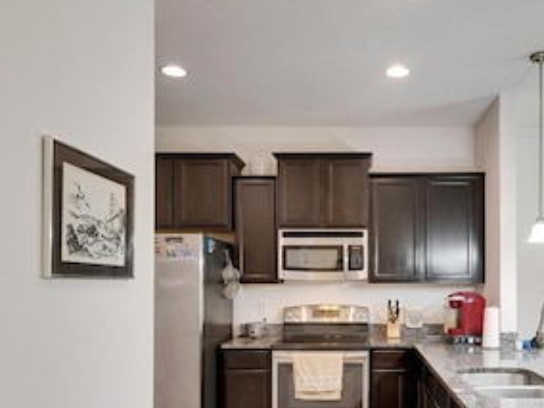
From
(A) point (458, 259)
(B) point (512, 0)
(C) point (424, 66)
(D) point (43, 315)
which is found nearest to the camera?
(D) point (43, 315)

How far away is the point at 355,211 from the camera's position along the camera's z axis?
13.9 feet

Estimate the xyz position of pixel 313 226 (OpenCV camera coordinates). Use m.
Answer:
(0.38, 0.21, 4.30)

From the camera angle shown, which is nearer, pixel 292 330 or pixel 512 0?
pixel 512 0

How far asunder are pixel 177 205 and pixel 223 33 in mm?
1809

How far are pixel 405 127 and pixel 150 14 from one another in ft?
9.68

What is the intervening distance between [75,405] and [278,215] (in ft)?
9.90

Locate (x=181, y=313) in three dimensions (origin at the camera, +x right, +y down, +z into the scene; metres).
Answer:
(-0.62, 0.81, 3.78)

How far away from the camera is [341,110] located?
13.9 feet

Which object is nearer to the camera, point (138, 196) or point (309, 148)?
point (138, 196)

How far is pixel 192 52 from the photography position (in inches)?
132

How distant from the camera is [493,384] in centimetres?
246

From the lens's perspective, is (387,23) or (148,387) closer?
(148,387)

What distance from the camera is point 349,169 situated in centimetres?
431

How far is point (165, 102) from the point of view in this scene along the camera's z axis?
4.33 metres

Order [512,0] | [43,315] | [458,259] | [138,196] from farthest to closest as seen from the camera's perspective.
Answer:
[458,259] → [512,0] → [138,196] → [43,315]

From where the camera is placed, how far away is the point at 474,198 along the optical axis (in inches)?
163

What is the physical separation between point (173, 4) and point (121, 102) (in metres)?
1.16

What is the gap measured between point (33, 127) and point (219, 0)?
1.60m

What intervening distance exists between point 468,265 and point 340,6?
243 centimetres

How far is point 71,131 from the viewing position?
5.08ft

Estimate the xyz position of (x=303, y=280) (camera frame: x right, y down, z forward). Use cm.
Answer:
(30, 67, 431)

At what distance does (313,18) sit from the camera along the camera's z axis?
2.81 meters
